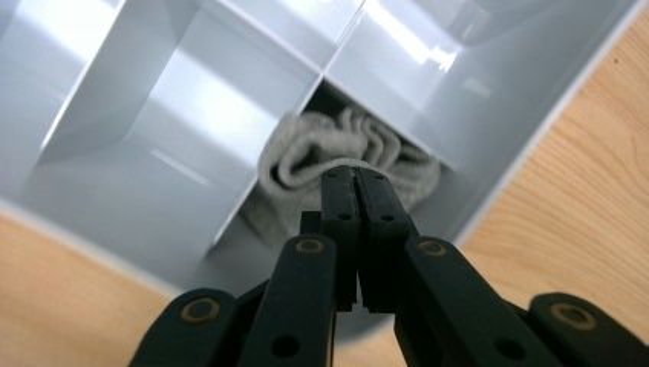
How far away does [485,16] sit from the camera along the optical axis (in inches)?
6.28

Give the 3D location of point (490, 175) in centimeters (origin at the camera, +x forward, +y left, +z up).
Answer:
(10.5, -5.3, 0.3)

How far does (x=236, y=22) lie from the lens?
0.495 feet

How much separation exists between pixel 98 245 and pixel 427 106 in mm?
149

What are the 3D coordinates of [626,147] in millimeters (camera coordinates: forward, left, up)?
(188, -172, 20)

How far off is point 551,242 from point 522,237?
2.0cm

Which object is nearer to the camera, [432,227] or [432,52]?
[432,227]

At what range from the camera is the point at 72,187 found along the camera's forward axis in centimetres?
10.8

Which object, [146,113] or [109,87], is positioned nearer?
[109,87]

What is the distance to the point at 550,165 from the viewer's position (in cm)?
18.6

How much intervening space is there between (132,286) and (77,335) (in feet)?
0.142

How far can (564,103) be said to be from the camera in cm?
9.5

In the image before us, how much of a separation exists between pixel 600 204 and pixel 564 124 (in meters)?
0.056

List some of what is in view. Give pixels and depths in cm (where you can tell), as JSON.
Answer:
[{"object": "white tray", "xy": [115, 92], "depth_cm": 12.6}, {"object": "folded grey cloth", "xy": [306, 164]}]

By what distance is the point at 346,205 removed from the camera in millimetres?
82

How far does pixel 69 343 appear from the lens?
0.182m

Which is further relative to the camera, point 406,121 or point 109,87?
point 406,121

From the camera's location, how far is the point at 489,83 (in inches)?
5.35
